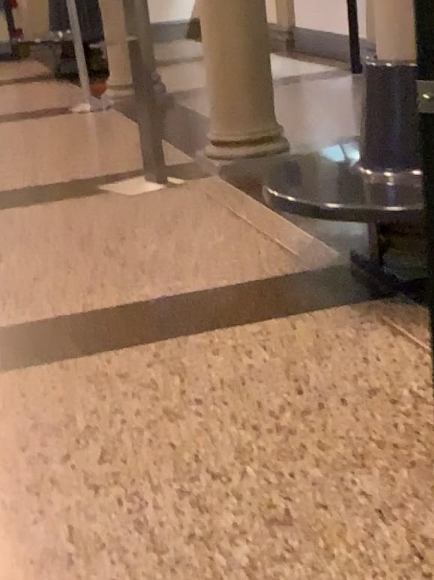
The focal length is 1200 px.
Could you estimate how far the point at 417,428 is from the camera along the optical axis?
11.3 ft

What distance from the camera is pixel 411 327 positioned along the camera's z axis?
429cm

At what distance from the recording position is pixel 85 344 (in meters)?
4.45

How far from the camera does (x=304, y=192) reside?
4509 mm

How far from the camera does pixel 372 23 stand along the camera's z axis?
14.9 feet

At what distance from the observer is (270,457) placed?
339 cm
